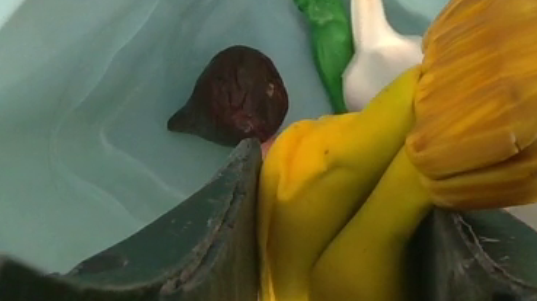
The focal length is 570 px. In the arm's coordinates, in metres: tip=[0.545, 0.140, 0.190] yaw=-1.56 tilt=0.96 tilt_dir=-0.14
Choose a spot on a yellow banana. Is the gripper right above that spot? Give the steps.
Yellow banana: at (536, 71)
Where the gripper would land: (342, 157)
Gap right in the image ≈ 0.017 m
Gap up in the image ≈ 0.017 m
Image right, in the arm's axes = (cos(yaw), sin(yaw)) = (cos(-1.56), sin(-1.56)) = (0.011, -1.000)
Image up, in the arm's axes = (-sin(yaw), cos(yaw)) = (1.000, 0.011)
Move = gap right × image right + gap up × image up = 0.017 × (0.011, -1.000) + 0.017 × (1.000, 0.011) = (0.017, -0.017) m
New position = tip + move = (0.545, 0.140) + (0.017, -0.017) = (0.562, 0.123) m
Distance to move = √(0.017² + (-0.017)²) = 0.024 m
Lined up (within 0.02 m)? 0.024 ≥ 0.02, so no
